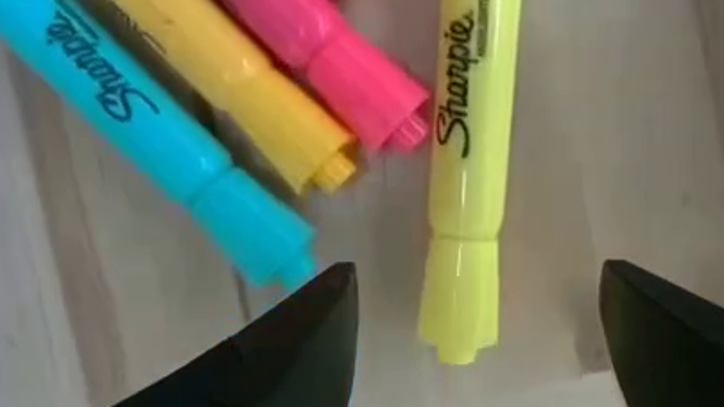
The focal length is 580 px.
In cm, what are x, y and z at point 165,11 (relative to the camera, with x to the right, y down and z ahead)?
(-4.1, -4.0, 12.7)

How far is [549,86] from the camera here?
0.429 feet

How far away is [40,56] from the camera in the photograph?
13.2 centimetres

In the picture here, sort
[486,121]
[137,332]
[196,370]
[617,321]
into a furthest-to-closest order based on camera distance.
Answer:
1. [137,332]
2. [486,121]
3. [617,321]
4. [196,370]

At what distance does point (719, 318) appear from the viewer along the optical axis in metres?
0.077

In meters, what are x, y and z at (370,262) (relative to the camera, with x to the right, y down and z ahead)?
(0.002, 0.014, 0.140)

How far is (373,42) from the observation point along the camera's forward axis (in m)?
0.135

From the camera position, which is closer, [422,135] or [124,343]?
[422,135]

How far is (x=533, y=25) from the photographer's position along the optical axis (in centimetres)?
13.0

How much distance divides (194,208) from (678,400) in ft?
0.330

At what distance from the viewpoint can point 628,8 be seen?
0.127 metres

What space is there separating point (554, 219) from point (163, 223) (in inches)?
3.68

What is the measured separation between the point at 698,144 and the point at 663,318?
0.065 metres

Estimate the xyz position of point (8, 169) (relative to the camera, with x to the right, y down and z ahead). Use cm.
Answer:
(-8.5, -0.8, 15.2)

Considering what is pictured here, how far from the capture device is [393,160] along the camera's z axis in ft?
0.451

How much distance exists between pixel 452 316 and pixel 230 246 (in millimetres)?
51

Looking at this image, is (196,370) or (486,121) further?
(486,121)

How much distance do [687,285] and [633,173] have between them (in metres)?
0.030

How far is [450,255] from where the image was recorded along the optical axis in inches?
4.91

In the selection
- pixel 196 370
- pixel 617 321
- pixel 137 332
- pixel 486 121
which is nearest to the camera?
pixel 196 370

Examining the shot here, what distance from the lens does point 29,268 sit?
153 millimetres

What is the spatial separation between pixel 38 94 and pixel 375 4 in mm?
84

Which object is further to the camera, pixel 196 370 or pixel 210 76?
pixel 210 76
